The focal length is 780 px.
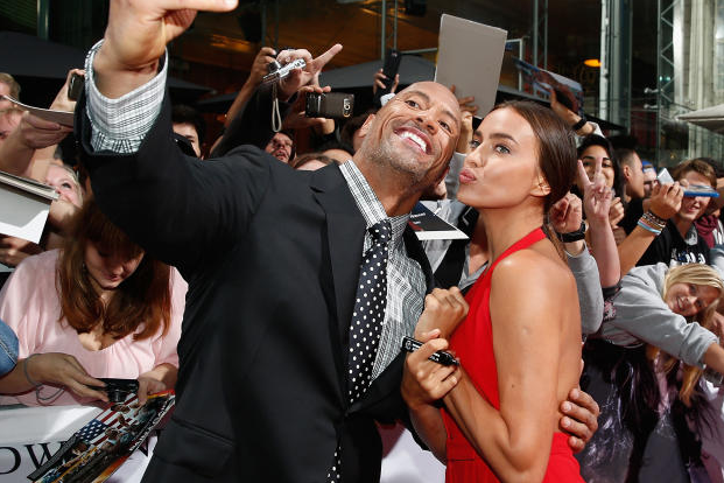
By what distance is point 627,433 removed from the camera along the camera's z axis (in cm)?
347

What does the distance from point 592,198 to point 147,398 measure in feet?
7.08

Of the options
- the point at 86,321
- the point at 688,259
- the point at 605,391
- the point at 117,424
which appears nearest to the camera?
the point at 117,424

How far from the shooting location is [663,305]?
3557 mm

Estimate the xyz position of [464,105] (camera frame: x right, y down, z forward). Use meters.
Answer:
(0.45, -0.59, 3.36)

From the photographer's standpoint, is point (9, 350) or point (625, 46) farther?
point (625, 46)

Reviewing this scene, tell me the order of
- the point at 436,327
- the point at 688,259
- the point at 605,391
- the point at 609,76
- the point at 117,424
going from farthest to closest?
the point at 609,76 → the point at 688,259 → the point at 605,391 → the point at 117,424 → the point at 436,327

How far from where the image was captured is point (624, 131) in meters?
12.7

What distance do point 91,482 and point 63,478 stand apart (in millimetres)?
74

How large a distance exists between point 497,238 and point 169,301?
4.37ft

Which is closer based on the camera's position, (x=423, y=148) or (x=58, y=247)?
(x=423, y=148)

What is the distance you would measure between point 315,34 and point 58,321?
1612 centimetres

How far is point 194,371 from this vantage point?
5.51 feet

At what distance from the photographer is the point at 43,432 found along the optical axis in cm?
244

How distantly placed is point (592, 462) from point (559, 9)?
13.9 meters

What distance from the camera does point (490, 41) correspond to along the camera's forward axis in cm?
327

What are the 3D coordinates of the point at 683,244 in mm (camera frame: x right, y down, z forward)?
(1942, 18, 4605)

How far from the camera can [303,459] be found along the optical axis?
1648mm

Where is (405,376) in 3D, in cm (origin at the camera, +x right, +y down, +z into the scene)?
(10, 32, 184)

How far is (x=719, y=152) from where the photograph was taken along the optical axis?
1462 centimetres

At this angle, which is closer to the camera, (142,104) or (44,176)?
(142,104)

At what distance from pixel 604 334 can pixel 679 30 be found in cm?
1124

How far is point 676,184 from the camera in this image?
357 centimetres
